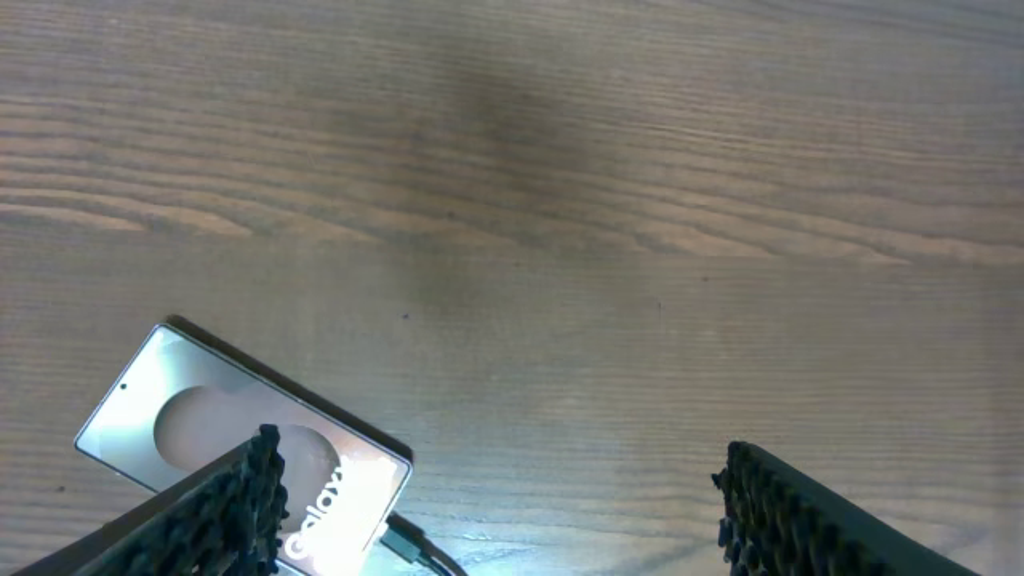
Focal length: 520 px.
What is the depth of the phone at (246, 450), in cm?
27.7
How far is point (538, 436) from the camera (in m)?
0.31
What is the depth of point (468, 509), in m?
0.30
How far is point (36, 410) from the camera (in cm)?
27.5
